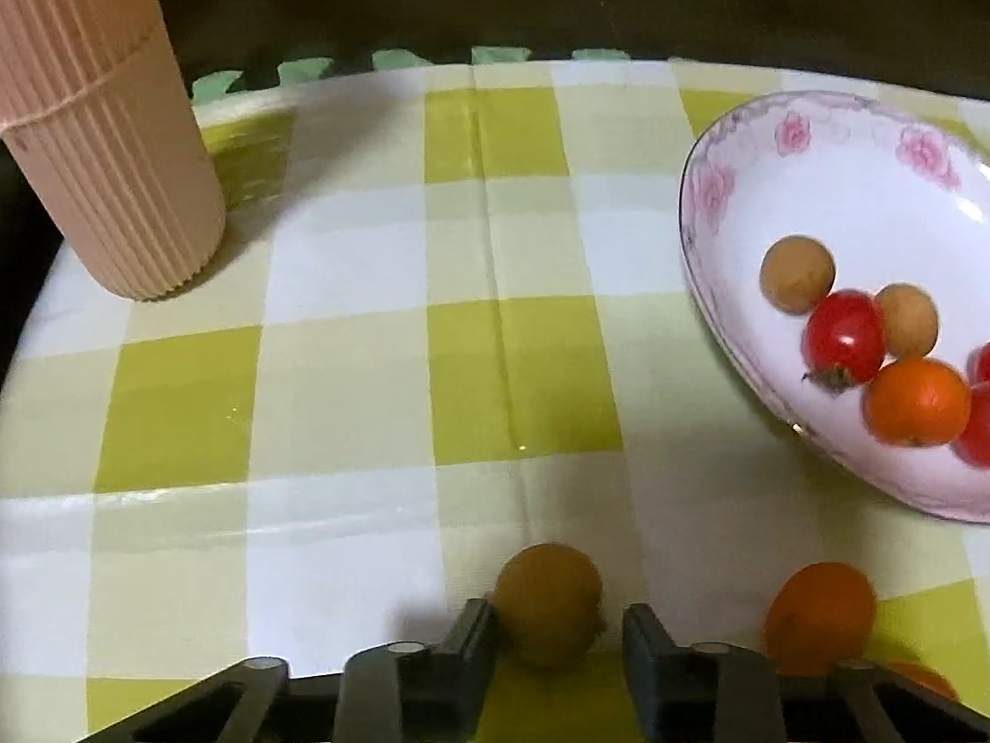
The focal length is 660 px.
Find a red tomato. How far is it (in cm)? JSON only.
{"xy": [845, 350], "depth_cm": 18.3}
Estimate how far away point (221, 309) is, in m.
0.199
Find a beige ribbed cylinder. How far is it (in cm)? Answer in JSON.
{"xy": [151, 187], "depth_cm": 15.7}
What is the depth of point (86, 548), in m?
0.162
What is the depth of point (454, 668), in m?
0.109
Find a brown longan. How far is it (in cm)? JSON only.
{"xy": [547, 597], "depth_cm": 15.2}
